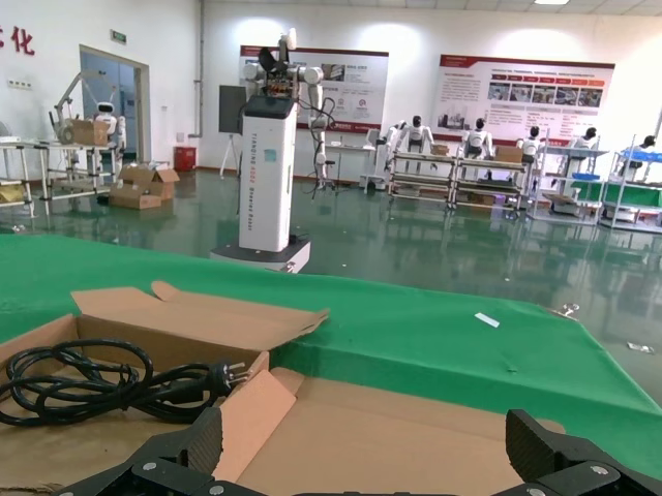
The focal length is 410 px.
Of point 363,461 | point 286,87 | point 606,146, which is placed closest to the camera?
point 363,461

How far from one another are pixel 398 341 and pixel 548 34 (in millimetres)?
6773

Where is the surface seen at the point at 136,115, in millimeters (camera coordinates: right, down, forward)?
(-2996, -2058, 6110)

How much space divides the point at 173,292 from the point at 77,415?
1.049 feet

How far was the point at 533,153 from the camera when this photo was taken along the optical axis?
214.58 inches

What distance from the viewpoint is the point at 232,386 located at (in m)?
0.381

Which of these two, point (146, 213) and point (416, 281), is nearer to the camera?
point (416, 281)

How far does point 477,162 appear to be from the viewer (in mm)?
5561

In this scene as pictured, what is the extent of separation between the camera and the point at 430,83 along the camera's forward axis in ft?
20.261

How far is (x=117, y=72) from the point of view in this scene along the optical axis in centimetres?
569.9

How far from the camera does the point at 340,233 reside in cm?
425.7

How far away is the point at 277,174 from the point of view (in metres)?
2.517

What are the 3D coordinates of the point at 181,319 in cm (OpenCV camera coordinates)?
(-20.5, 9.4, 54.7)

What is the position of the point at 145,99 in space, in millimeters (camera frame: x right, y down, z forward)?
(-2850, -2290, 6099)

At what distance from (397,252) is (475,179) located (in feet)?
8.934

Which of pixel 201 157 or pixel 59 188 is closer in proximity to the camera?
pixel 59 188

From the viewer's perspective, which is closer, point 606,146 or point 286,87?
point 286,87

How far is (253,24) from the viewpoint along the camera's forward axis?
252.22 inches

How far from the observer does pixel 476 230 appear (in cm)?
477.4

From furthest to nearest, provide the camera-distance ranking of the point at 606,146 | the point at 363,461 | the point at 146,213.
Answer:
the point at 606,146 > the point at 146,213 > the point at 363,461

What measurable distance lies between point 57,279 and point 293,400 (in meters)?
0.532

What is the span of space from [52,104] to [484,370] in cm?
592.7

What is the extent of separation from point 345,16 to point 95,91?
12.338ft
